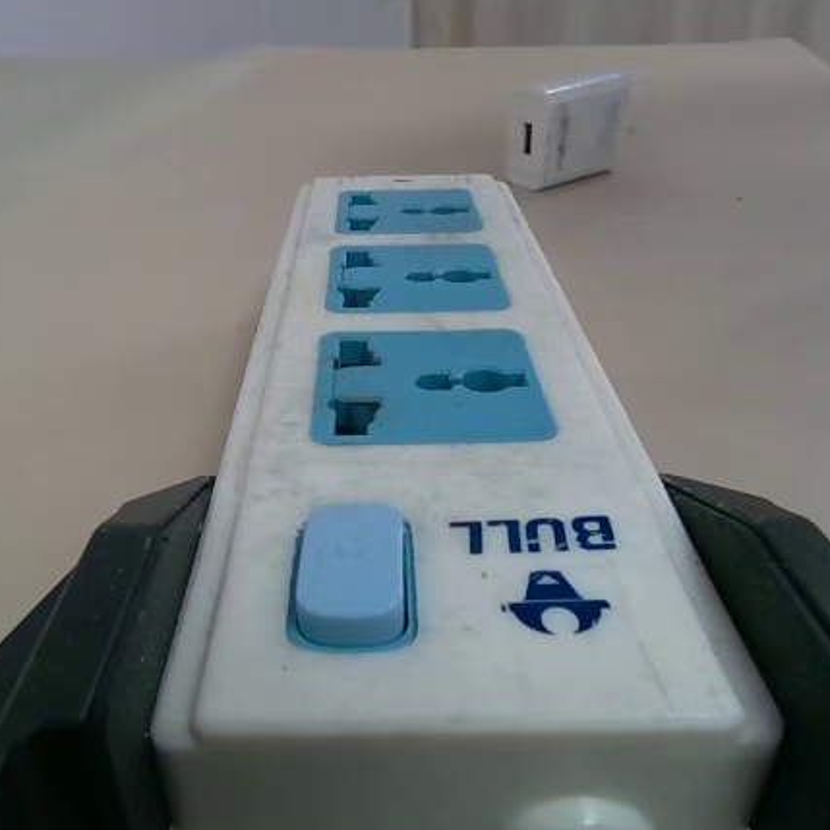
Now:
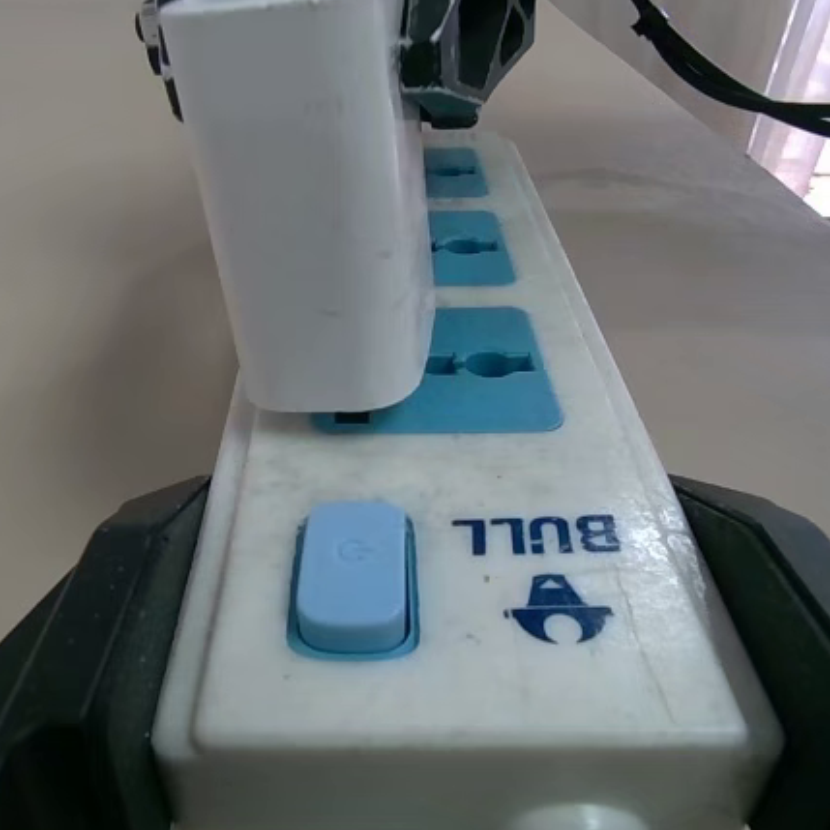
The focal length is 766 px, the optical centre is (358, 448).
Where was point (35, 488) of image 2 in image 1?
hidden
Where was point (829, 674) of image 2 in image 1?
on the gripper
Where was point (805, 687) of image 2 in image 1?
on the gripper
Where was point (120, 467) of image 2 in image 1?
hidden
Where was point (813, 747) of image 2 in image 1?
on the gripper
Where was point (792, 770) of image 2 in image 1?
on the gripper
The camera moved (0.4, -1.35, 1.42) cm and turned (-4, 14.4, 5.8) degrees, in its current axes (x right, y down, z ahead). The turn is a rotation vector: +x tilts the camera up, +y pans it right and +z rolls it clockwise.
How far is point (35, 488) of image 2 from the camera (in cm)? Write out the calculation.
Same point in image 1: hidden, so can't triangulate
Depth by eye: about 14.0 cm
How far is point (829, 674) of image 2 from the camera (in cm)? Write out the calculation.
Same point in image 1: it moves with the camera, so can't triangulate
Depth by eye: about 6.2 cm
